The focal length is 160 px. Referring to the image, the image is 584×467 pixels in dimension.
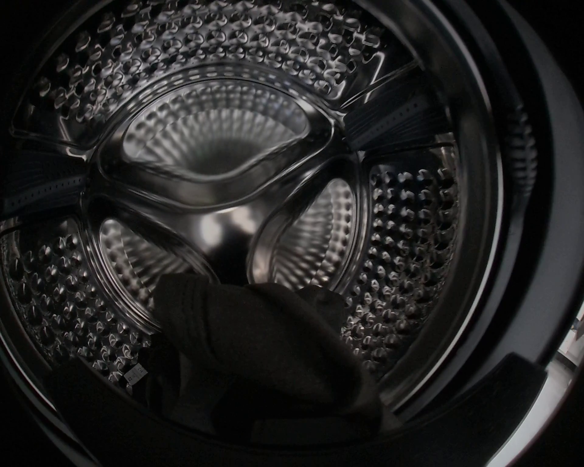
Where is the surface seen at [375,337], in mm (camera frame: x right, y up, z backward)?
(137, -171, -209)

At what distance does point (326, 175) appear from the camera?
0.255m

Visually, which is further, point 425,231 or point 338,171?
point 338,171

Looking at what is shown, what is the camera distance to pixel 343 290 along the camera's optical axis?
0.310 meters

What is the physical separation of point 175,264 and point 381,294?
1.081ft

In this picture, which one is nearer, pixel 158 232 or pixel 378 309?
pixel 158 232

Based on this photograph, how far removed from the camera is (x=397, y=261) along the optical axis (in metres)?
0.231

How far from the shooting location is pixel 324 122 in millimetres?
237

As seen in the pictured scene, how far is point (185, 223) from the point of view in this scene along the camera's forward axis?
0.582ft

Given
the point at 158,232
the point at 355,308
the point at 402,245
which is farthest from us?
the point at 355,308

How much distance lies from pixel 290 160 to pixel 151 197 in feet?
0.654

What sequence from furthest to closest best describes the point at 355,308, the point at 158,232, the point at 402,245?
the point at 355,308 → the point at 402,245 → the point at 158,232

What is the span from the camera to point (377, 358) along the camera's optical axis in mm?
185

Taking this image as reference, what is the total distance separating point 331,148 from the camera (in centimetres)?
24.6

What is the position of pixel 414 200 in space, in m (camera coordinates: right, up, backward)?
(0.188, 0.050, -0.202)

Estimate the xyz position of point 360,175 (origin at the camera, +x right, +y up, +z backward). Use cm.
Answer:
(13.5, 11.3, -28.4)

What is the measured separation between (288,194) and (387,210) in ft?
0.585

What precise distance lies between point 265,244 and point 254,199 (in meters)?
0.062

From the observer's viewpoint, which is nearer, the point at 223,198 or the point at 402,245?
the point at 223,198

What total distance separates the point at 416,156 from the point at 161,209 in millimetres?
356

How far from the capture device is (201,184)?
17.7 cm

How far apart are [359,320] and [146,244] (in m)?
0.367

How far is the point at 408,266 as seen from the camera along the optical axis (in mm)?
210
